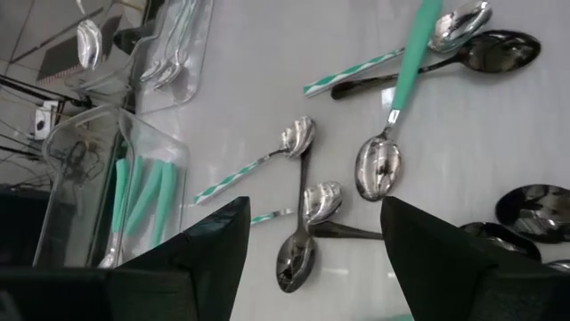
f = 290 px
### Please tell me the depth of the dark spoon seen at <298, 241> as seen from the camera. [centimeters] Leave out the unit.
26.6

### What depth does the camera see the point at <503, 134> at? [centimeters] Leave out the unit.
22.1

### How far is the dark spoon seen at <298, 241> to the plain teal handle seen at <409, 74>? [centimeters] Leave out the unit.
18.1

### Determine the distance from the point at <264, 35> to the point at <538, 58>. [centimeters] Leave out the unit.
29.1

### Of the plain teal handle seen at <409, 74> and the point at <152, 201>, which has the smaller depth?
plain teal handle seen at <409, 74>

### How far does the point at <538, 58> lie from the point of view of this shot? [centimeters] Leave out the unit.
22.3

